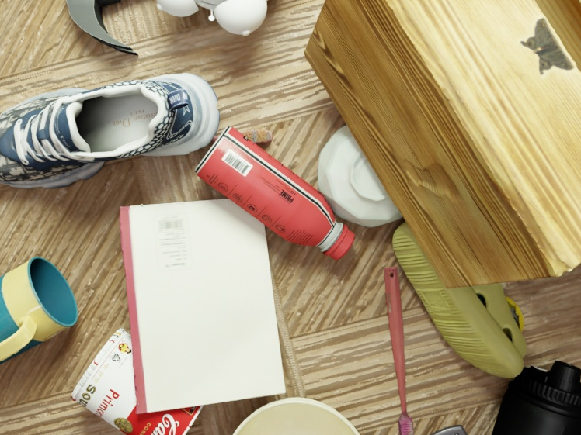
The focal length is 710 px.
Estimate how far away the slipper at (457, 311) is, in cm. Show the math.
Edge pixels: (404, 223), (516, 377)
Real size across the line of sight ≈ 19.8 cm
Apparent size = √((516 − 404)² + (377 − 223)²) = 190 px
Distance = focal length × real size / apparent size = 710 × 19.8 / 190 = 74.0 cm
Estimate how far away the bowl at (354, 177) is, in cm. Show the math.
Edge pixels: (335, 132), (390, 223)
Real size across the line of sight ≈ 11.0 cm
Apparent size = √((390 − 335)² + (223 − 132)²) = 106 px
Distance = focal length × real size / apparent size = 710 × 11.0 / 106 = 73.7 cm
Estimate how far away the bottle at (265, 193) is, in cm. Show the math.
Edge pixels: (210, 147), (349, 248)
Real size across the line of sight ≈ 17.9 cm
Apparent size = √((349 − 210)² + (248 − 147)²) = 172 px
Distance = focal length × real size / apparent size = 710 × 17.9 / 172 = 73.9 cm
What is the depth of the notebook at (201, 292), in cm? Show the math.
Edge pixels: (192, 201), (212, 404)
Real size across the line of sight ≈ 20.9 cm
Apparent size = √((212 − 192)² + (404 − 201)²) = 204 px
Distance = focal length × real size / apparent size = 710 × 20.9 / 204 = 72.7 cm
